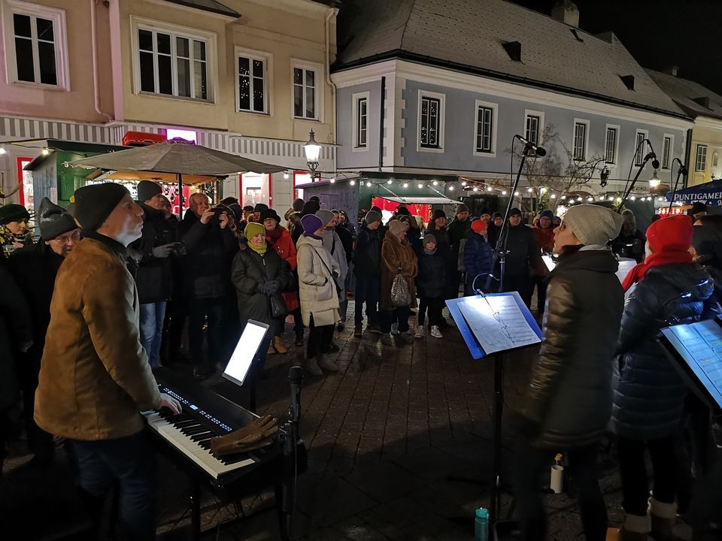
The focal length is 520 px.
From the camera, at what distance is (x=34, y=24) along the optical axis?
13.3 m

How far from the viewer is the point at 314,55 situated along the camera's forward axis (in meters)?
18.5

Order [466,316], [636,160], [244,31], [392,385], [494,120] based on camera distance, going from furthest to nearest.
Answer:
[636,160], [494,120], [244,31], [392,385], [466,316]

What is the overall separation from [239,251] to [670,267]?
15.1 feet

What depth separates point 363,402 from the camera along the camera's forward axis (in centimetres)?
564

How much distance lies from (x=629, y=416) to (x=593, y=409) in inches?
22.8

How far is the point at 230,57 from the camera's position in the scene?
16.5 metres

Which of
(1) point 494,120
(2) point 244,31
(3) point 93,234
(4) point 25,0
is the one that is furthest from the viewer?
(1) point 494,120

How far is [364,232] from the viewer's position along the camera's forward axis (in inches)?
321

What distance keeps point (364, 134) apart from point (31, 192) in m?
10.9

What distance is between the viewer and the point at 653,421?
305cm

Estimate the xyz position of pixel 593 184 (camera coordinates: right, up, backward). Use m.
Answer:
(11.62, 4.31, -25.97)

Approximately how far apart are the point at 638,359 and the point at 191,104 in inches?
587

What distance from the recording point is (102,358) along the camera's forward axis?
2.42m

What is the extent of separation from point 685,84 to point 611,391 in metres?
43.7

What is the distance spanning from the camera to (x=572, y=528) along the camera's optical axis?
136 inches

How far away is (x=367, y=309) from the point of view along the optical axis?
8492 mm

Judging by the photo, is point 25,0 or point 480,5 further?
point 480,5

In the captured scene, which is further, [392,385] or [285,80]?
[285,80]

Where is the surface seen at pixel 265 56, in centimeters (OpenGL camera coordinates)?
(-316, 711, -1723)

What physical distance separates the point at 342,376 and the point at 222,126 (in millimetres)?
11775

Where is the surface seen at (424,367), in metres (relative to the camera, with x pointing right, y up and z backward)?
(0.85, -1.30, -6.91)

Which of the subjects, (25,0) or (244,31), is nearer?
(25,0)
